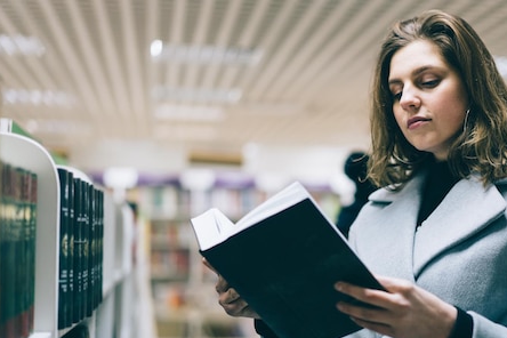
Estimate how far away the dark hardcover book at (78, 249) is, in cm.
161.8
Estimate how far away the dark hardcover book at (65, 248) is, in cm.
147.9
